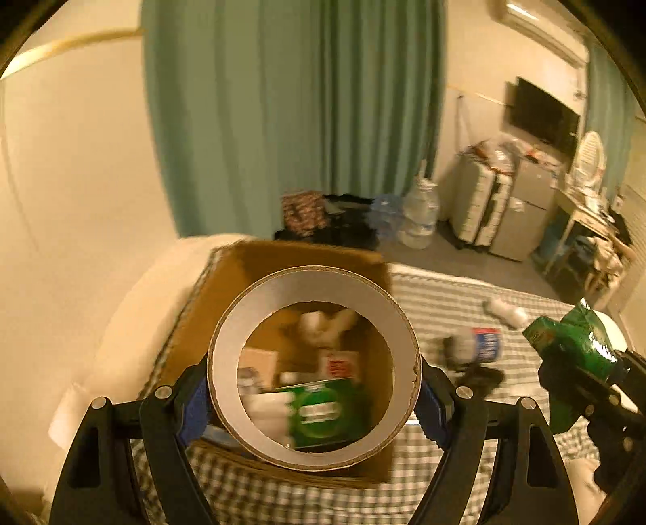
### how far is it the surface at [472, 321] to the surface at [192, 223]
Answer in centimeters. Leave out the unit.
80.4

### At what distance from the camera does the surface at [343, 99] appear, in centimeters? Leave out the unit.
153.0

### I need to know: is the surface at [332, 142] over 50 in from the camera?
Yes.

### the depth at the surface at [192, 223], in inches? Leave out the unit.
28.3

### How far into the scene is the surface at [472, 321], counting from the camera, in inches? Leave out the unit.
15.5

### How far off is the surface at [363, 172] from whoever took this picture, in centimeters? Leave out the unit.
189.1

